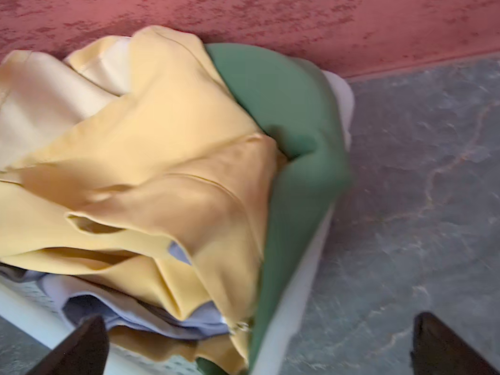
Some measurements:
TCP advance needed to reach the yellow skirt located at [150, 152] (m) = 0.22
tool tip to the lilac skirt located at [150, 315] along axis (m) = 0.09
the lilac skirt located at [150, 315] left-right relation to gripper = left
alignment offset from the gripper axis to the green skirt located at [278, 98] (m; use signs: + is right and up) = 0.02, 0.01
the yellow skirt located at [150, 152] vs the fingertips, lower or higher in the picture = higher
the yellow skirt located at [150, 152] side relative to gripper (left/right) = left
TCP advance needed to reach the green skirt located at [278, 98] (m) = 0.19
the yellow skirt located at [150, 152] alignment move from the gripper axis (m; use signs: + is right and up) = -0.10, -0.05
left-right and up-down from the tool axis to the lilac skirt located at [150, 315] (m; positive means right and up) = -0.07, -0.11
